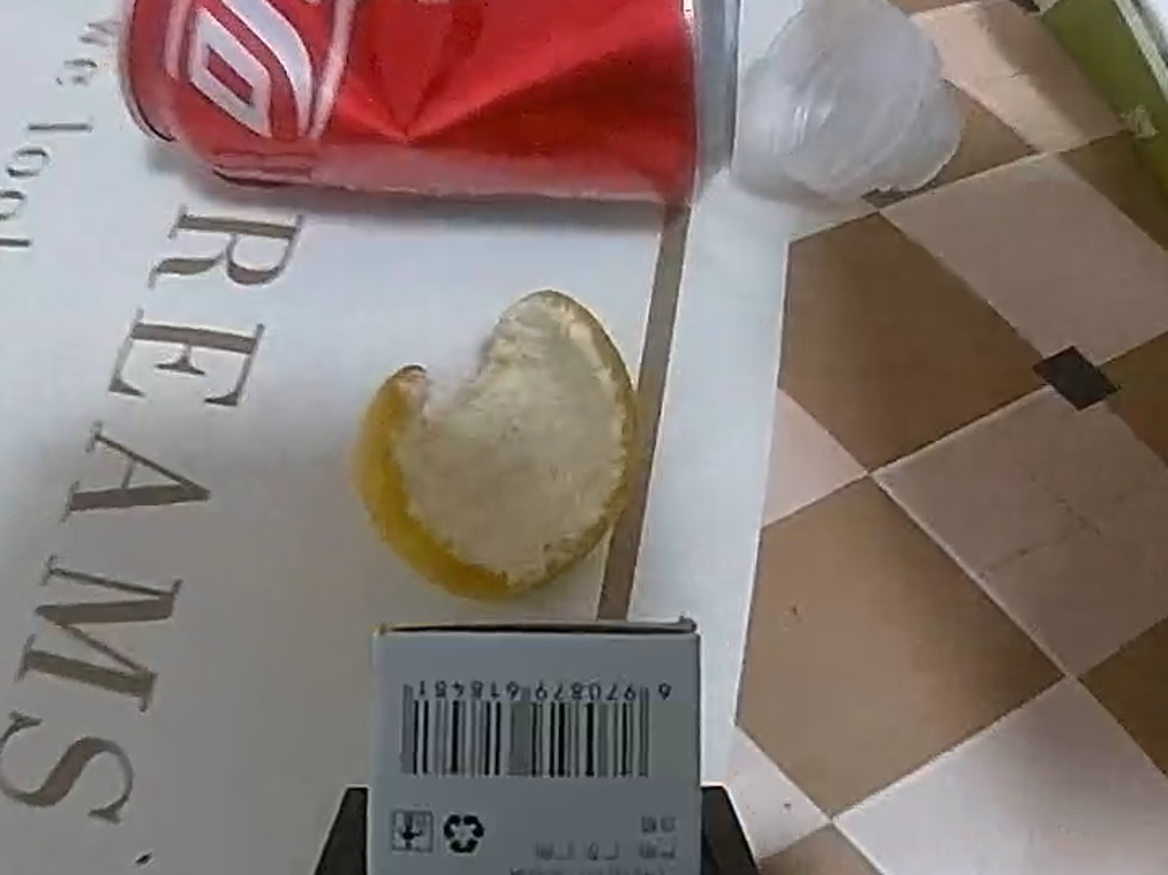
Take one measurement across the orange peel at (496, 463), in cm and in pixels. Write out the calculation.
Actual span: about 4.8 cm
Edges: (377, 533), (632, 384)
Apparent span = sqrt((632 - 377)^2 + (533 - 384)^2) = 295 px
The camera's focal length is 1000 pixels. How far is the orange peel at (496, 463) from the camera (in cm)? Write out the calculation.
Depth = focal length * actual span / apparent span = 1000 * 4.8 / 295 = 16.3 cm
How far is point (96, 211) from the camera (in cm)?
19.1
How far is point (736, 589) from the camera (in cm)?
16.0
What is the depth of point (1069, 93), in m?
0.193
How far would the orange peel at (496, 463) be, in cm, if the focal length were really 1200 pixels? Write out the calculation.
Depth = focal length * actual span / apparent span = 1200 * 4.8 / 295 = 19.5 cm
